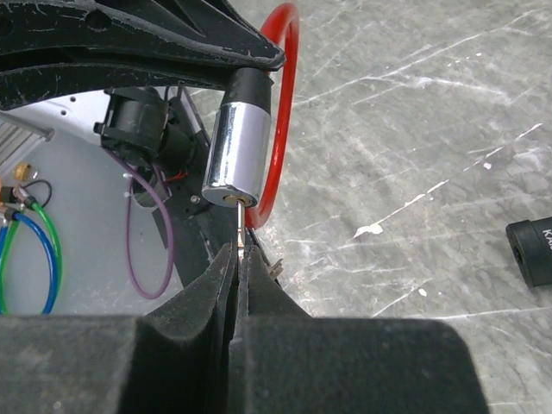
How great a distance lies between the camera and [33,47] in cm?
13.3

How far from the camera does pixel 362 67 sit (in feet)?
1.544

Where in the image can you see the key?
(240, 226)

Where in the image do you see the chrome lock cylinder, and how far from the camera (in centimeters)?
[235, 155], 15.2 centimeters

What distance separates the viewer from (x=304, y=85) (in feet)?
1.639

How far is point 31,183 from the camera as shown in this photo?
2.300ft

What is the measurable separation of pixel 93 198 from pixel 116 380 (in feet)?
2.160

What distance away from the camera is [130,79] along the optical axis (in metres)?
0.167

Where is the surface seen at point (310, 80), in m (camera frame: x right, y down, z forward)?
(0.045, -0.167, 0.498)

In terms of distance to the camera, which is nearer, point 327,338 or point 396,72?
point 327,338

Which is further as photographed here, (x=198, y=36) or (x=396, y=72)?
(x=396, y=72)

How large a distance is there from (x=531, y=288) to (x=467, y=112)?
18.5 centimetres

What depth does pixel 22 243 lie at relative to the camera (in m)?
0.671

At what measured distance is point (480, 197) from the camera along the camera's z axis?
38.2cm

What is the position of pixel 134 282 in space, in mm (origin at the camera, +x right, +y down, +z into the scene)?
(-206, 109, 532)

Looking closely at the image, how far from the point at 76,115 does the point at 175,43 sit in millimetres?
312

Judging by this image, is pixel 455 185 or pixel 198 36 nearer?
pixel 198 36

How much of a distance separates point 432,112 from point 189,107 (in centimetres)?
34.8

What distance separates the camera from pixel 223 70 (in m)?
0.171
